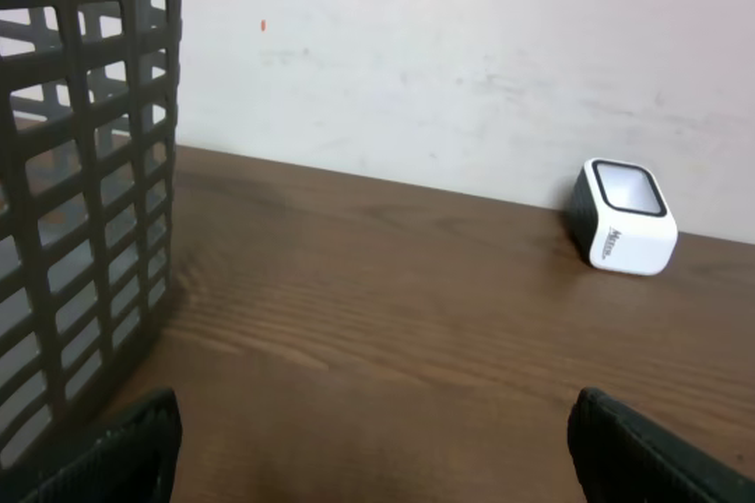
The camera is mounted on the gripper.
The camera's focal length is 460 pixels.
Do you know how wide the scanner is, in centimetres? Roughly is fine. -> 12 centimeters
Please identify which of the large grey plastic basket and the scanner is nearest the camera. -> the large grey plastic basket
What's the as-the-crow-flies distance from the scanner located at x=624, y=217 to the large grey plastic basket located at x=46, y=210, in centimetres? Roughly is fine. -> 48 centimeters
